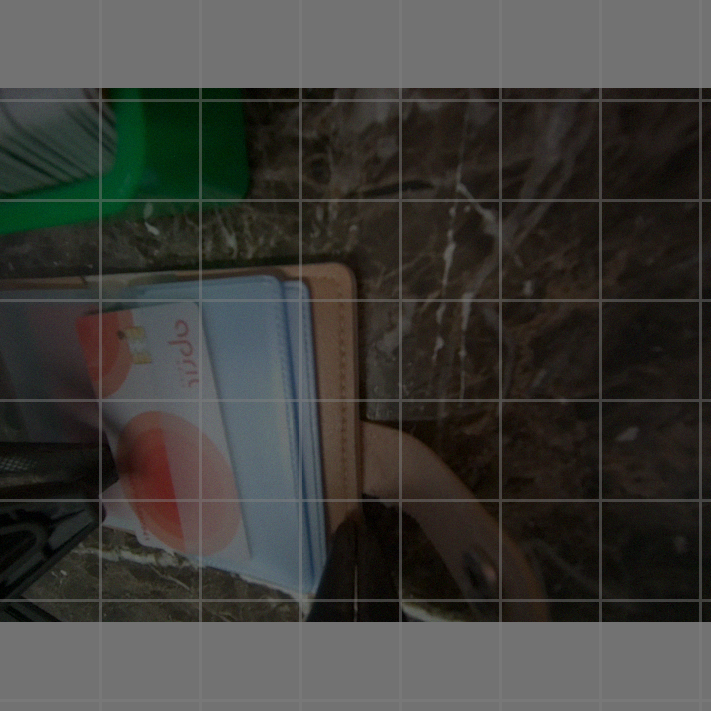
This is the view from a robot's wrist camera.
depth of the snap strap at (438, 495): 7.9 centimetres.
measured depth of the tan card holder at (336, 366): 8.0 centimetres.
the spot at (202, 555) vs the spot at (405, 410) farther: The spot at (202, 555).
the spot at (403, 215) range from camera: 7.5 centimetres.
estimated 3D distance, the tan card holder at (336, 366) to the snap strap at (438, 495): 4.2 centimetres.
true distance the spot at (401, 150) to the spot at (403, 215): 1.4 centimetres.
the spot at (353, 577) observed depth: 7.0 centimetres.
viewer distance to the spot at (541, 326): 7.0 centimetres.
